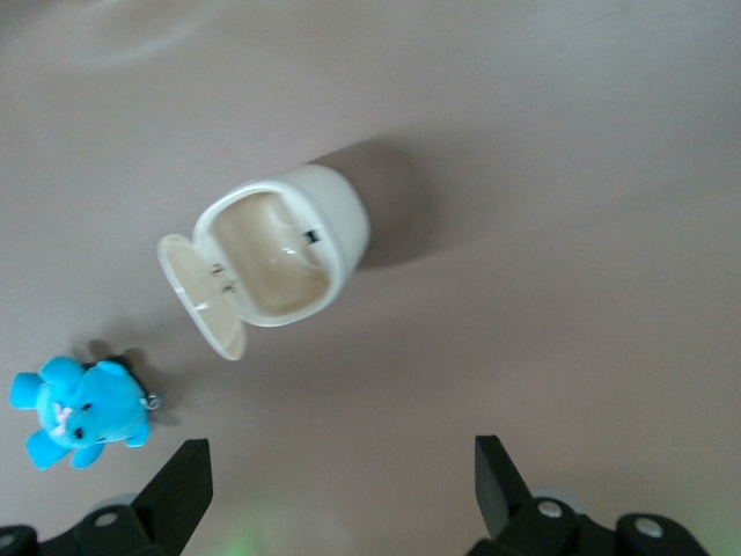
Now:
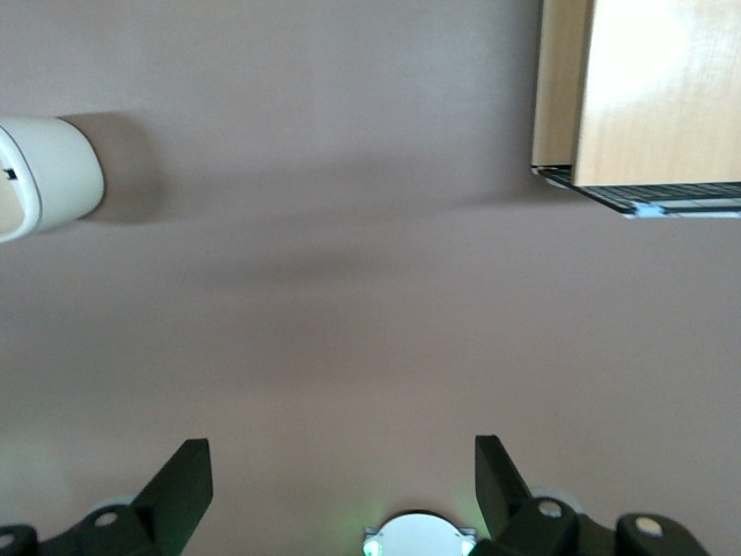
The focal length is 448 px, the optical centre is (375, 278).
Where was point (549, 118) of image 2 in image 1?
out of view
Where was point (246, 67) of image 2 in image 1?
[531, 36]
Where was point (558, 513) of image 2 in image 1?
on the gripper
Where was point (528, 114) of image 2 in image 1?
out of view
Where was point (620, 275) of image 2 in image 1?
out of view
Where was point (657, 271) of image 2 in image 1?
out of view
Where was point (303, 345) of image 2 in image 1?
[634, 367]
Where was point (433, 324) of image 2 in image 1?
out of view
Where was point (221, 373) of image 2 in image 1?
[525, 415]
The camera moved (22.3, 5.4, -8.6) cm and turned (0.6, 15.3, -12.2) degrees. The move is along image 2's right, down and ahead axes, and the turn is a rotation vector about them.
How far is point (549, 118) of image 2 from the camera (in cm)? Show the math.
Same point in image 1: out of view, so can't triangulate
Depth by eye ≈ 48.9 cm
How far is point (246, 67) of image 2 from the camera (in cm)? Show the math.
Same point in image 1: (531, 36)
Lens distortion: small
Corrected for the turn = (531, 36) rotated by (-0.6, -15.3, 12.2) degrees = (449, 81)
Disparity in x = 449 - 246 = 203 px
Pixels from centre = 449 - 375 = 74 px
Depth = (focal length × move right - pixels from centre × move ahead) / disparity = (448 × 22.3 - 74 × (-8.6)) / 203 = (9990.4 - (-636.4)) / 203 = 10626.8 / 203 = 52.3 cm
